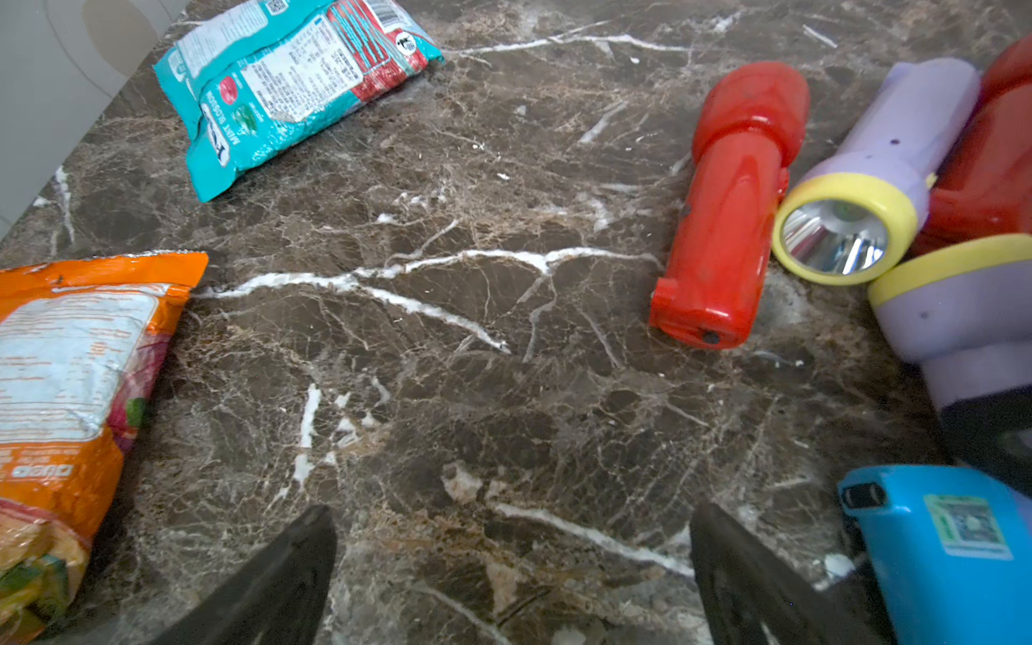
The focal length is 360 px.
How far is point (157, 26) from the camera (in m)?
0.335
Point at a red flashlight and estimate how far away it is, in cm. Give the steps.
Pixel: (750, 130)
Edge pixels: (692, 345), (769, 62)
Apparent size = √((769 - 692)² + (345 - 62)²) = 293 px
Physical size ≈ 12.5 cm
Distance from the camera = focal length × physical size / apparent size = 360 × 12.5 / 293 = 15.4 cm
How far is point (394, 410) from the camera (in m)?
0.159
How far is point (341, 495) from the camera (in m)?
0.147
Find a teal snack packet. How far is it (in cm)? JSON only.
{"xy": [281, 65], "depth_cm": 21.7}
